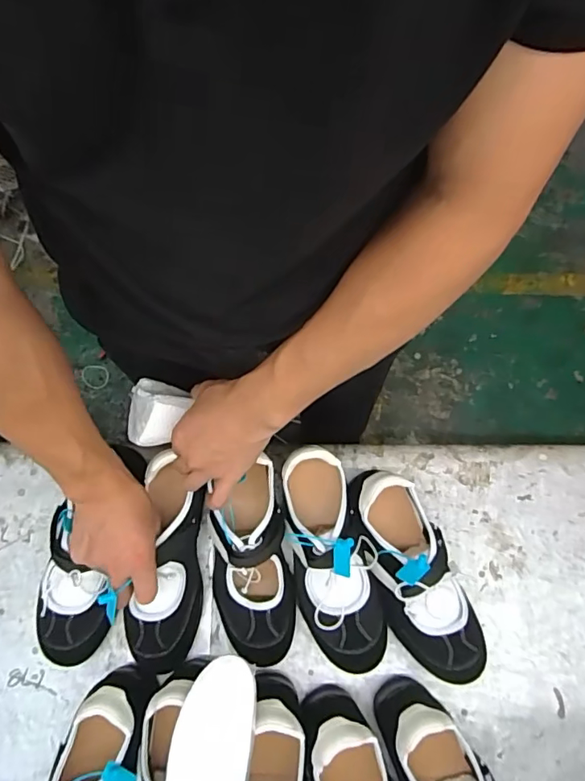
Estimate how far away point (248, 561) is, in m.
0.532
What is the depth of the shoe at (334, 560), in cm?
55.5
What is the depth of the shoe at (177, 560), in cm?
57.3
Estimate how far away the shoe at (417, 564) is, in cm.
56.2
